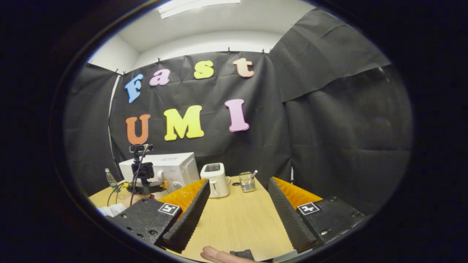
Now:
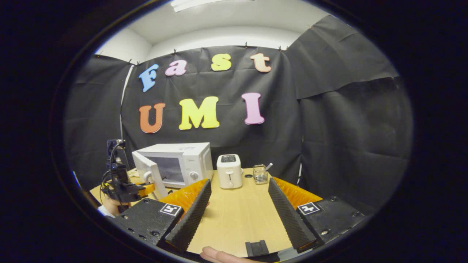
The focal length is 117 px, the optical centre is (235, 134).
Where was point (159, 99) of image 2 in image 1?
[144, 110]
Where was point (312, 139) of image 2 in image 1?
[301, 142]
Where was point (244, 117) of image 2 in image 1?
[228, 124]
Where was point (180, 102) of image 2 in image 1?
[165, 112]
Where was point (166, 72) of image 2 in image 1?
[151, 82]
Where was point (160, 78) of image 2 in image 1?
[145, 89]
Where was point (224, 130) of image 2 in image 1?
[209, 139]
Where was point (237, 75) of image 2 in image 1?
[219, 82]
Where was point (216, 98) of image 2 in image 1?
[200, 107]
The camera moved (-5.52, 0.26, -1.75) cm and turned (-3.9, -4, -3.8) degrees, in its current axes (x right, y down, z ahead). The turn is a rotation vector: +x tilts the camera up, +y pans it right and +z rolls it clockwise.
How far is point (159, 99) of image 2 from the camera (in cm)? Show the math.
In image 1: (144, 110)
Lens distortion: too large to triangulate
Depth ≈ 90.1 cm
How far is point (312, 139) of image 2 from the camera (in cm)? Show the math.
In image 1: (301, 142)
Lens distortion: too large to triangulate
Depth ≈ 79.6 cm
